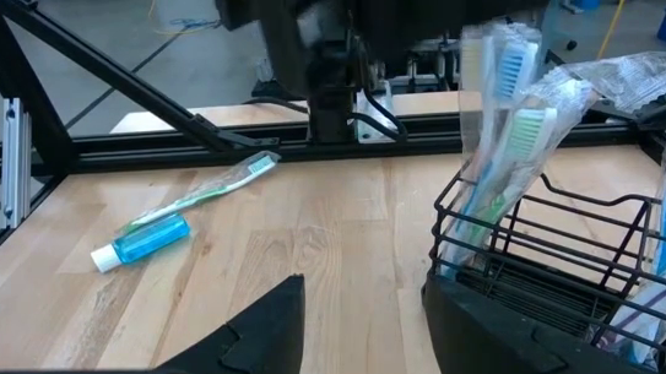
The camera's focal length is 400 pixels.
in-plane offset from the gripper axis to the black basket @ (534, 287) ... 0.15 metres right, 0.10 metres down.
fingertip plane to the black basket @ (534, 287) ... 0.17 metres.
